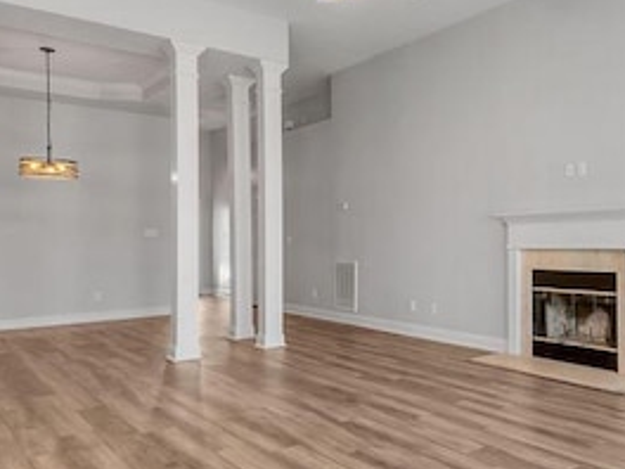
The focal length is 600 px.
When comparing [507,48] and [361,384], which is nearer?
[361,384]

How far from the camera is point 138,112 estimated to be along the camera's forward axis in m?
10.1

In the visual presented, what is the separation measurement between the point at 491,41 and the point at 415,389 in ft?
11.8

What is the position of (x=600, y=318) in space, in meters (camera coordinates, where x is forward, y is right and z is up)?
(4.70, 2.46, -0.72)

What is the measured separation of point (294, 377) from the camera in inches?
203

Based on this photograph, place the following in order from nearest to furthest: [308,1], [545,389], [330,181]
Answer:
[545,389]
[308,1]
[330,181]

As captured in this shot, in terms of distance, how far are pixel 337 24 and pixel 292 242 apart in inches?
153

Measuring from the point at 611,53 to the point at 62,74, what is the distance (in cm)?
702

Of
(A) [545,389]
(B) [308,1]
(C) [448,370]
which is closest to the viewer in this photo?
(A) [545,389]

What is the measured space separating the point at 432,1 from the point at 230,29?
2.02 metres

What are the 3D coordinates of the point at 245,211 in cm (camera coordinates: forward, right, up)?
(789, -68, 27)

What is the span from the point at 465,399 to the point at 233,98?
16.3 ft

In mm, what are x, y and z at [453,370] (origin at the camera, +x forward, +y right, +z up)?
(5060, 1238, -1179)

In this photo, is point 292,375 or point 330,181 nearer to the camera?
point 292,375

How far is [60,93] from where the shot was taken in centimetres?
927

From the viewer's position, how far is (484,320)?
6.01 m

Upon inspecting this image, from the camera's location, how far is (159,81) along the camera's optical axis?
8.84m

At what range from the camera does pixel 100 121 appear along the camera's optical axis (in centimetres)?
988

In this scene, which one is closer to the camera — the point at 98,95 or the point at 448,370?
the point at 448,370

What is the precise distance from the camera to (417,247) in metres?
7.01

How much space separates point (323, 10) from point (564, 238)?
3.36 m

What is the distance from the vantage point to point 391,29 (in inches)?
266

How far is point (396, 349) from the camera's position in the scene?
6.21 meters
